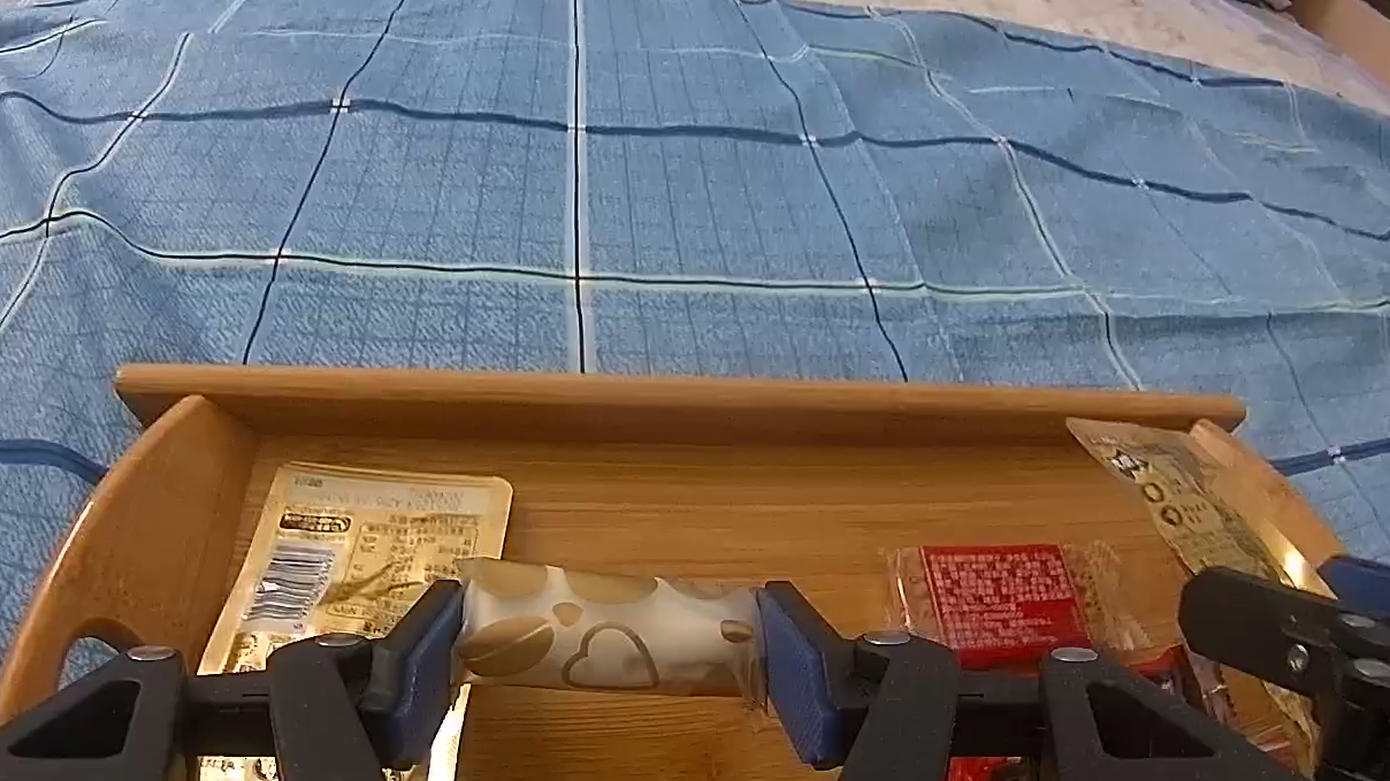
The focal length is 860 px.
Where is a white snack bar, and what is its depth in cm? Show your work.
Location: (601, 641)
Opposite edges: (607, 689), (615, 575)
Size in pixels = sqrt((615 - 607)^2 + (689 - 575)^2) = 114 px
Real size: about 2.0 cm
Distance from the camera = focal length * real size / size in pixels = 860 * 2.0 / 114 = 15.1 cm
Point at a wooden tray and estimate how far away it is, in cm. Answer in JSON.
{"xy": [681, 405], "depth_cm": 23.2}
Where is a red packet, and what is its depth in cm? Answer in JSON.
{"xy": [998, 600], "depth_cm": 20.3}
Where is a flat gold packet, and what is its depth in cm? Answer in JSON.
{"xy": [359, 531], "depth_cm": 20.7}
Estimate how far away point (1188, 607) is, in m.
0.146
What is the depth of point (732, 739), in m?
0.181
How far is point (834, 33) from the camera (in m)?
0.488
